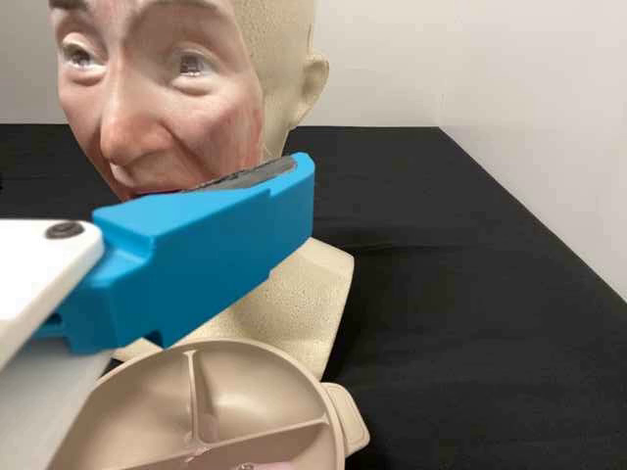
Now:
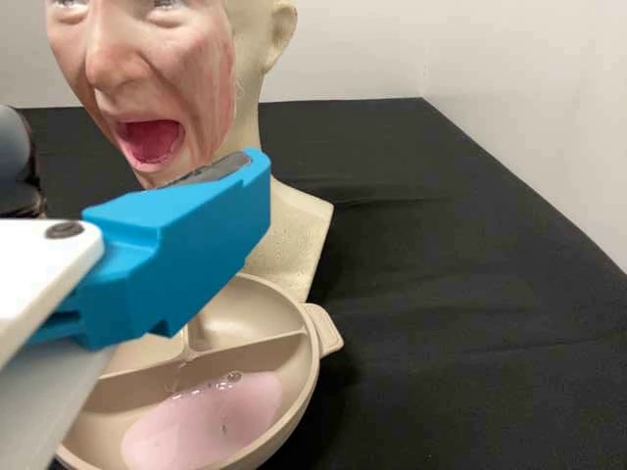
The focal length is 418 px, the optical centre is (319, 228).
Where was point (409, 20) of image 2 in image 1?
[428, 49]
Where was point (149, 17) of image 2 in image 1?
[173, 83]
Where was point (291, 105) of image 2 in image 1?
[304, 131]
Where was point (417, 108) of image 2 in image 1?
[434, 139]
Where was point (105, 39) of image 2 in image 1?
[123, 110]
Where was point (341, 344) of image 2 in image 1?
[367, 439]
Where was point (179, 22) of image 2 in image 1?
[207, 90]
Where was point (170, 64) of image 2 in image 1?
[195, 134]
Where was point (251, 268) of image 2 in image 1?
[266, 334]
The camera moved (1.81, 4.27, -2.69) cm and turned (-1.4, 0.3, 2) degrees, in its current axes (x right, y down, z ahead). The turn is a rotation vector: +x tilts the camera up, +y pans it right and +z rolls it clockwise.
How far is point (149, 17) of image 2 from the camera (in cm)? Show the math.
In image 1: (173, 83)
Lens distortion: small
With the camera's turn undone = (173, 83) rotated by (1.4, -0.3, -2) degrees = (164, 76)
Parallax in y = 76 - 17 = 59 px
Pixels from centre = 76 - 228 = -152 px
Depth = (focal length · move down - pixels from centre · move ahead) / parallax = (418 · 4.27 - (-152) · (-2.69)) / 59 = (1784.86 - 408.88) / 59 = 1375.98 / 59 = 23.3 cm
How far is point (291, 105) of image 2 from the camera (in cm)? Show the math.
In image 1: (304, 131)
Lens distortion: small
With the camera's turn undone = (304, 131) rotated by (1.4, -0.3, -2) degrees = (298, 121)
Parallax in y = 121 - 105 = 16 px
Pixels from centre = 121 - 228 = -107 px
Depth = (focal length · move down - pixels from centre · move ahead) / parallax = (418 · 4.27 - (-107) · (-2.69)) / 16 = (1784.86 - 287.83) / 16 = 1497.03 / 16 = 93.6 cm
